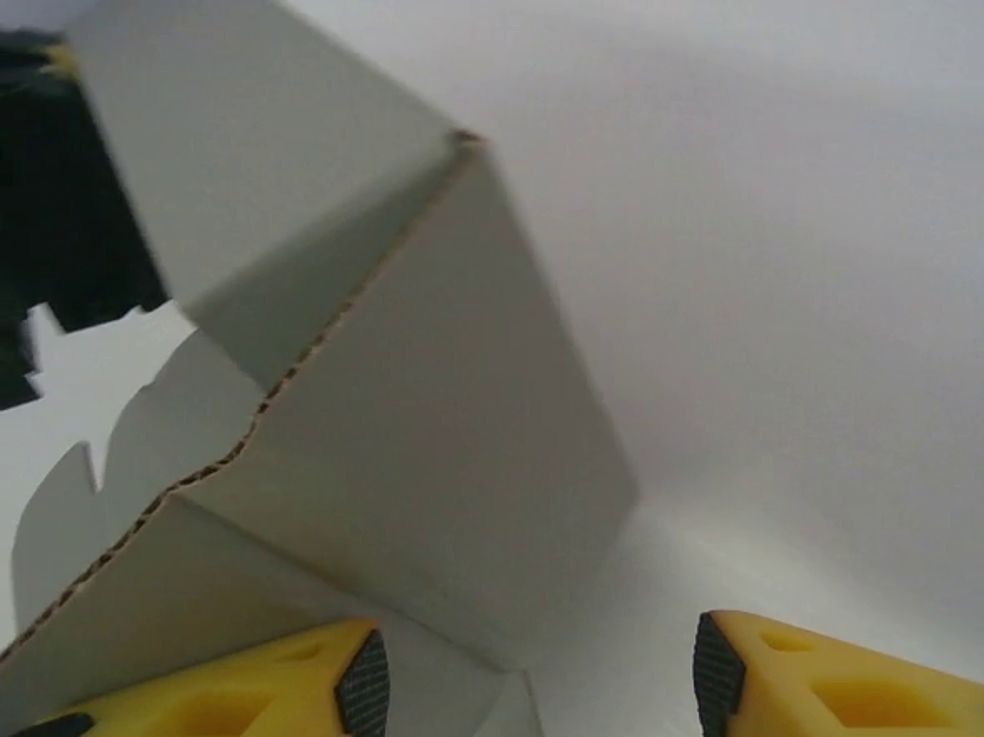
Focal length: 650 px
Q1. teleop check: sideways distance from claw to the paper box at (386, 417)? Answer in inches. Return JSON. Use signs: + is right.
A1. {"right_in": -0.8}

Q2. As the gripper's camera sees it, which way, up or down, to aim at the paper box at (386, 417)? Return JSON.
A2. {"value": "up"}

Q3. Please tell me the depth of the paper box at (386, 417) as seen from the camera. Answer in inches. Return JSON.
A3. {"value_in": 3.4}

